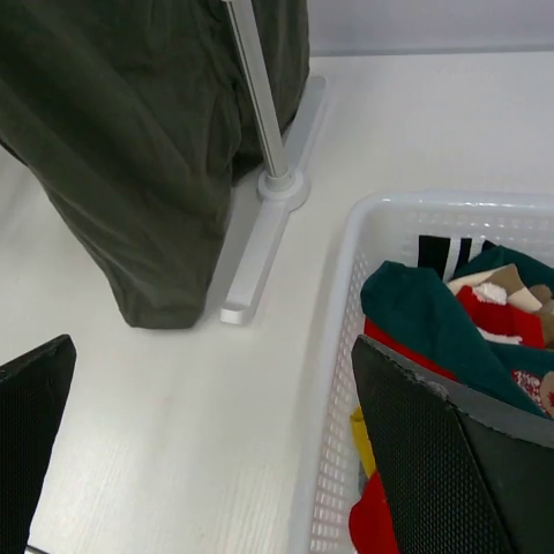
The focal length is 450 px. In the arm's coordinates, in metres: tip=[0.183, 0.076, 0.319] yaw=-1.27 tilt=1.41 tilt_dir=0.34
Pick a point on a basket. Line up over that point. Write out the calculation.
Basket: pixel (327, 381)
Spot straight below the gripper: (297, 473)
Gap right in the image: about 0.037 m
Gap up in the image: about 0.050 m
Image right, in the arm's axes = (cos(yaw), sin(yaw)) = (cos(-1.27), sin(-1.27)) = (0.296, -0.955)
Image up, in the arm's axes = (-sin(yaw), cos(yaw)) = (0.955, 0.296)
Move = gap right * image right + gap up * image up = 0.037 * (0.296, -0.955) + 0.050 * (0.955, 0.296) = (0.059, -0.021) m
New position = tip + move = (0.183, 0.076) + (0.059, -0.021) = (0.242, 0.055) m
Length of the move = sqrt(0.059^2 + (-0.021)^2) = 0.063 m
Lined up before moving (within 0.02 m)? 0.063 >= 0.02, so no
